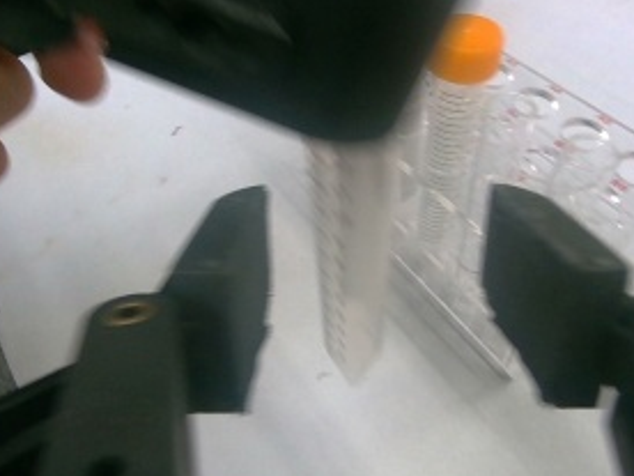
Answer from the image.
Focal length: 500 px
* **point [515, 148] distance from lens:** 18.2 cm.
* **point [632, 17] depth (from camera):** 33.7 cm.
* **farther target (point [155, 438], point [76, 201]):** Point [76, 201].
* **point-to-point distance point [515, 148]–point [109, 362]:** 16.2 cm.
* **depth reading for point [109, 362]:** 6.5 cm.
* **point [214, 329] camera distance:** 7.8 cm.
